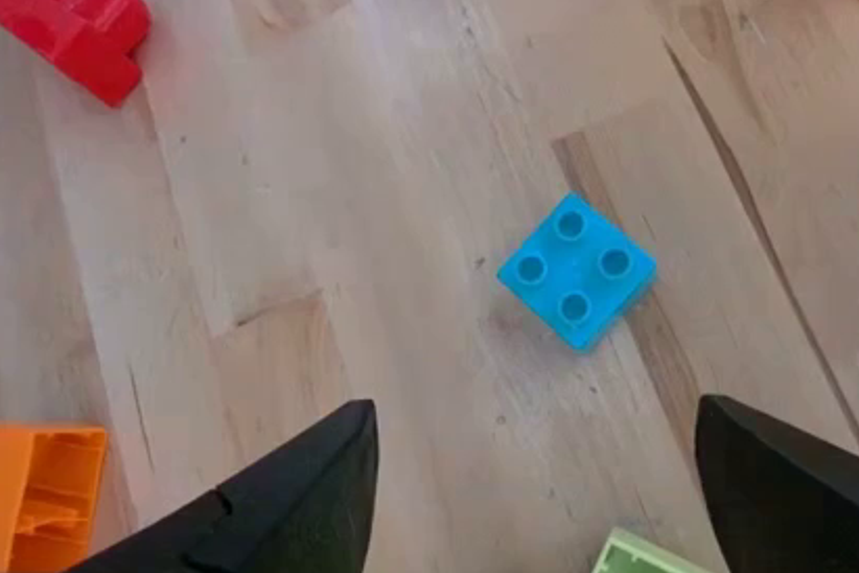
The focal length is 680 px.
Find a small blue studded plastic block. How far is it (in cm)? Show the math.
Location: (579, 272)
Opposite edges: (535, 233), (623, 313)
Span in pixels = sqrt((623 - 535)^2 + (313 - 233)^2) = 119 px
Real span: about 3.3 cm
Depth = focal length * real span / span in pixels = 680 * 3.3 / 119 = 18.9 cm
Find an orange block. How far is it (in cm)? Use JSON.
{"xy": [3, 523], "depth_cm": 20.7}
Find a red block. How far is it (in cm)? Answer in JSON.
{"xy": [59, 3], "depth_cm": 23.7}
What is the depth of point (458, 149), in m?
0.222
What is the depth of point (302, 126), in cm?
23.8
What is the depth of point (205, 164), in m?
0.246
